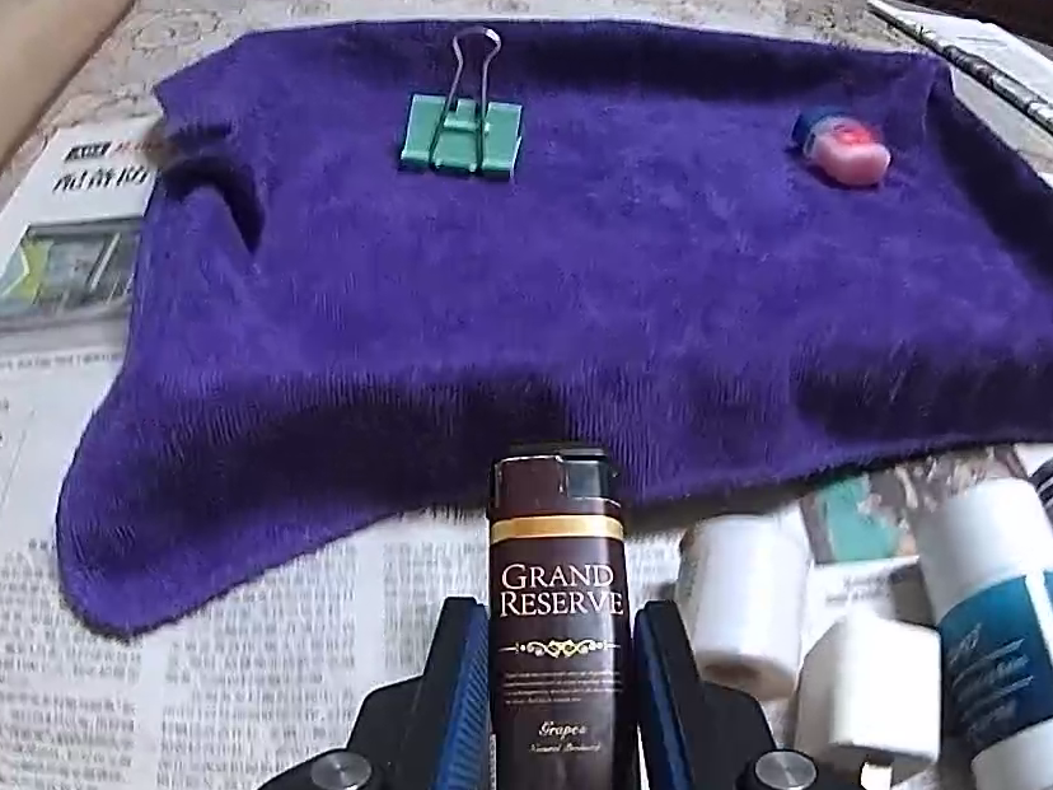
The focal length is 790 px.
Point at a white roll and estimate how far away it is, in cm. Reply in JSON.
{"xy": [745, 603], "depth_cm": 14.9}
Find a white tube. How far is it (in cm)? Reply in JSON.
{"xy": [1014, 649], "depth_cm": 14.4}
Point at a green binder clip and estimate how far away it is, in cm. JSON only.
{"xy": [461, 135], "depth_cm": 27.1}
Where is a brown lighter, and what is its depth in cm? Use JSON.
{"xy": [562, 660], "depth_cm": 11.5}
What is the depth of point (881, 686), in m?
0.140
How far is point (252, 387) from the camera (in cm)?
15.7
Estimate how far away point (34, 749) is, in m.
0.131
